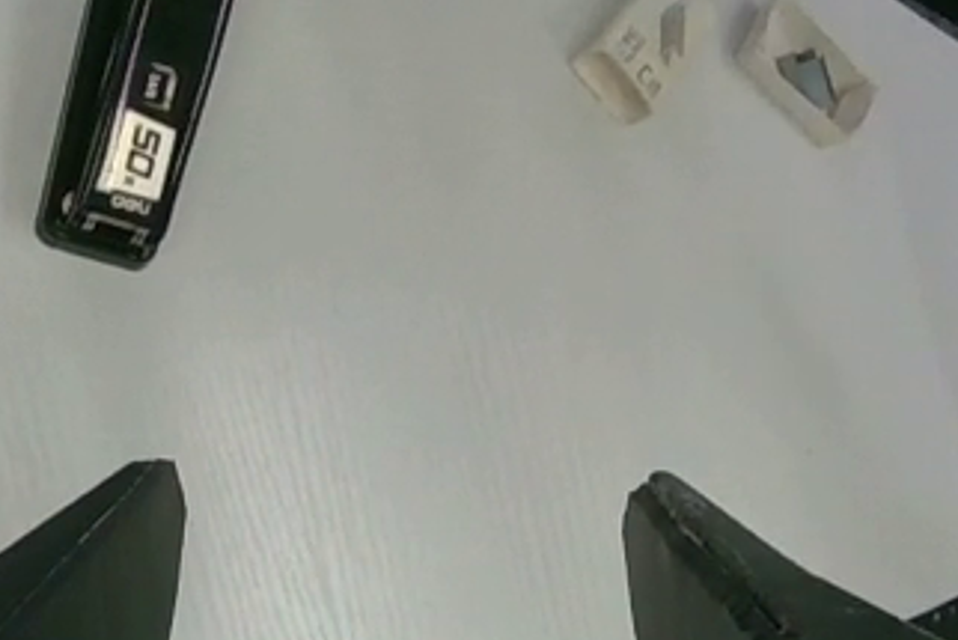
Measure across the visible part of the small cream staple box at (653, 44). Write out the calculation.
Real span ≈ 3.0 cm
Opposite edges: (620, 15), (683, 70)
Span in the image = sqrt((683 - 620)^2 + (70 - 15)^2) = 84 px
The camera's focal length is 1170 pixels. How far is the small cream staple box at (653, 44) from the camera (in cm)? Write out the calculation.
Distance = focal length * real span / span in the image = 1170 * 3.0 / 84 = 41.8 cm
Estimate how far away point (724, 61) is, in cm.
43.3
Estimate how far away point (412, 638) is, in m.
0.342
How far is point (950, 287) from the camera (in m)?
0.476
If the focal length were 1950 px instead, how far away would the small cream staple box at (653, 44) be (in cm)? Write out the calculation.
Distance = focal length * real span / span in the image = 1950 * 3.0 / 84 = 69.6 cm
